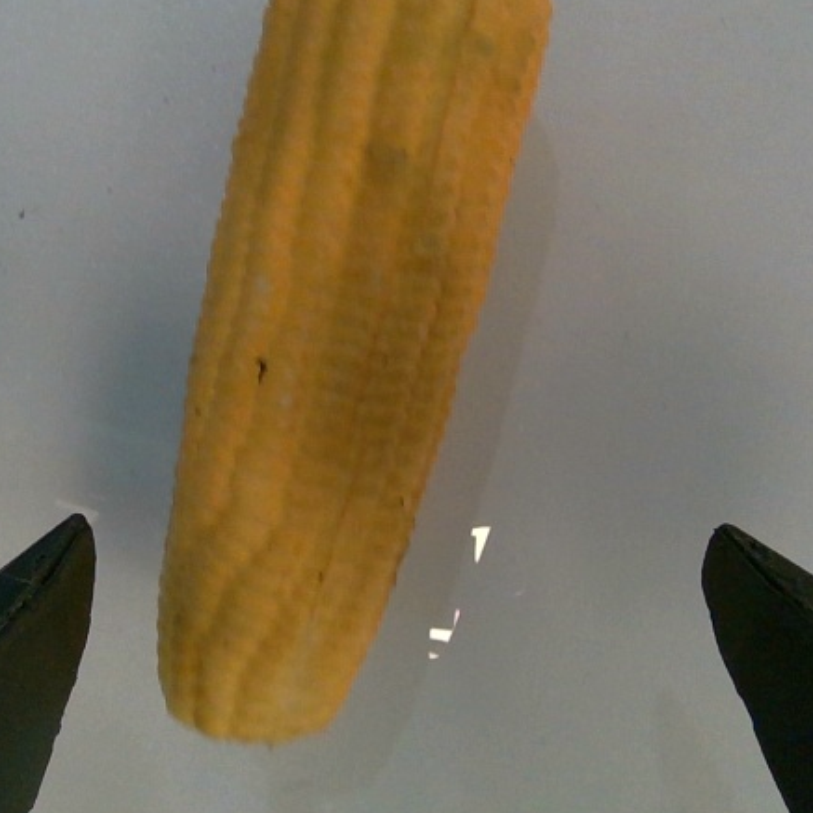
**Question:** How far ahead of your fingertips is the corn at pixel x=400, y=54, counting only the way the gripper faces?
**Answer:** Approx. 4.4 centimeters

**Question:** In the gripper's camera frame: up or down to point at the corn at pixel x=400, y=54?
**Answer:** Up

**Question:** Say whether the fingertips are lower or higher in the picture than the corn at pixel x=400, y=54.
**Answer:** Lower

